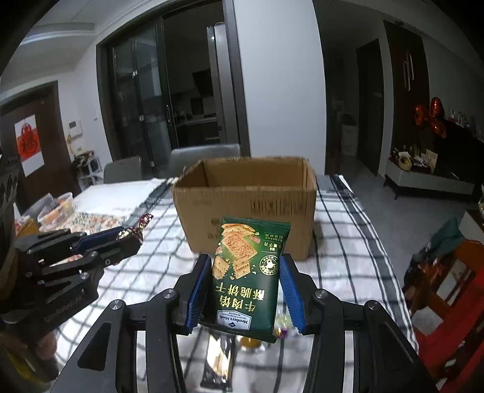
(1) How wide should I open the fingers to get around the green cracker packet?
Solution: Approx. 4.2 centimeters.
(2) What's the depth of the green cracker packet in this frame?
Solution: Approx. 11.1 centimeters.
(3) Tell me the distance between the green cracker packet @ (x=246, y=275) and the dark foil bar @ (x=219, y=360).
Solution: Approx. 17.4 centimeters.
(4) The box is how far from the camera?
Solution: Approx. 27.8 centimeters.
